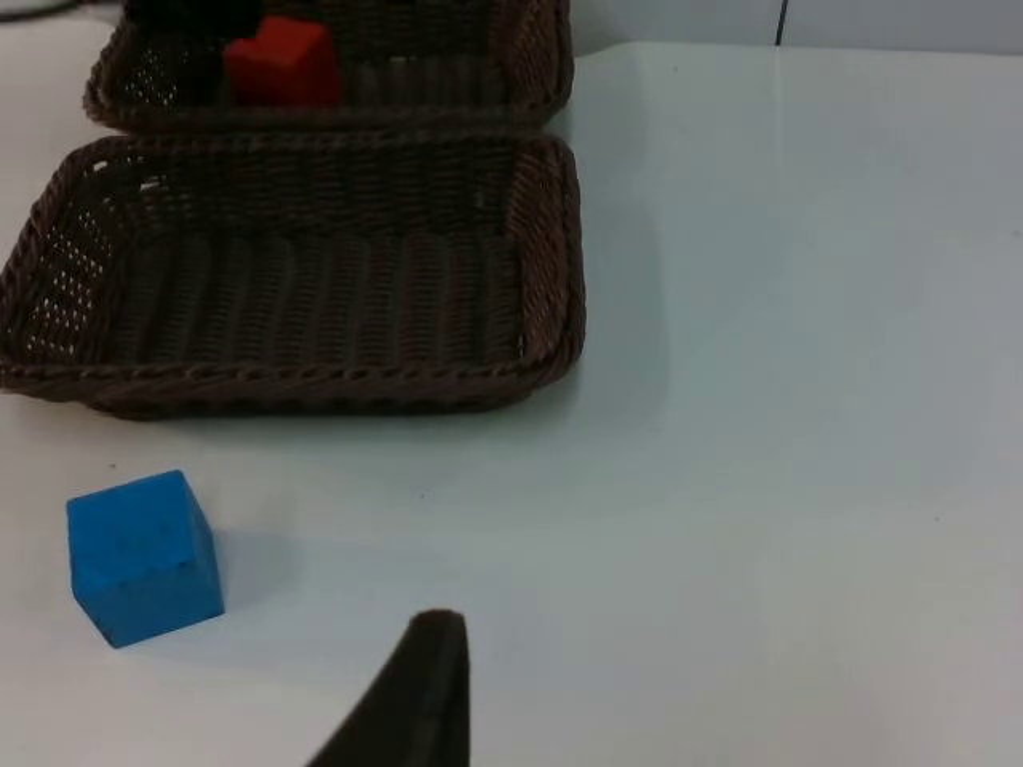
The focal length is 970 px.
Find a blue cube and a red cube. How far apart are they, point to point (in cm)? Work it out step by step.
Blue cube: at (144, 558), depth: about 40.6 cm
Red cube: at (283, 63), depth: about 60.9 cm
Offset across the image: about 27.8 cm
Depth offset = 60.9 - 40.6 = 20.3 cm
Straight-line distance = sqrt(offset across the image^2 + depth offset^2) = sqrt(27.8^2 + 20.3^2) = 34.4 cm
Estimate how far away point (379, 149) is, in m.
0.563
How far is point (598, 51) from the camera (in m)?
0.734
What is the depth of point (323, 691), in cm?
41.6
